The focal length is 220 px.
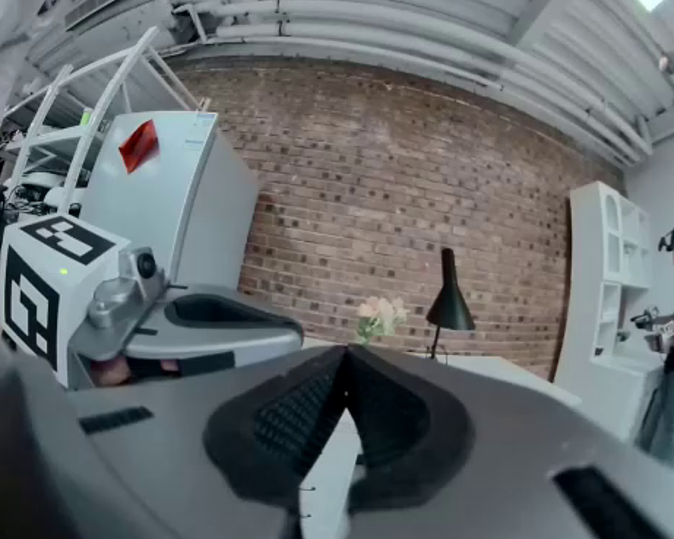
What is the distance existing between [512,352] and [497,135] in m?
1.483

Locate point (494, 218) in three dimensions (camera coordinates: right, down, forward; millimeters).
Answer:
(976, -286, 1151)

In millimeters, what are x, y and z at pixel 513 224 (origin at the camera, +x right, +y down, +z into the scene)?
(1132, -251, 1151)

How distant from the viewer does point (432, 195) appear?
114.6 cm

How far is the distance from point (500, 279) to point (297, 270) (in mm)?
1193

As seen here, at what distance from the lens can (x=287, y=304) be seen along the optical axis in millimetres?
1154

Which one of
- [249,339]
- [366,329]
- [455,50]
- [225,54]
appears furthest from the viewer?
[225,54]

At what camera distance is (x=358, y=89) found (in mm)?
1134

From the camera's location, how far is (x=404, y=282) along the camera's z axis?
45.42 inches

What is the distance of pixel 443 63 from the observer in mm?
968

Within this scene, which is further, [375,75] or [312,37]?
[375,75]

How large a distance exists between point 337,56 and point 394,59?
422mm

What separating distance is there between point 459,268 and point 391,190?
59.1 cm

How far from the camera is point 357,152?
1139 mm

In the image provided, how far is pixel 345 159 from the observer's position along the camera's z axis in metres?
1.139

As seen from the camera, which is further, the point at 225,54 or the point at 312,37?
the point at 225,54

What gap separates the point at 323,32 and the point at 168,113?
1072 mm

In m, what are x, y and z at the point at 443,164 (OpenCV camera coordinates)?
(0.650, -0.621, 1.144)

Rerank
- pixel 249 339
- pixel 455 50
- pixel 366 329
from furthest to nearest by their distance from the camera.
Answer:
pixel 455 50
pixel 366 329
pixel 249 339

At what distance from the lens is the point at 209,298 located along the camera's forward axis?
3.88 inches

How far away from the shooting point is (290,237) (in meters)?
1.146

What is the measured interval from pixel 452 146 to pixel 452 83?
59.2cm

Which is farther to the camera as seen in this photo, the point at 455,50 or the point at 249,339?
the point at 455,50
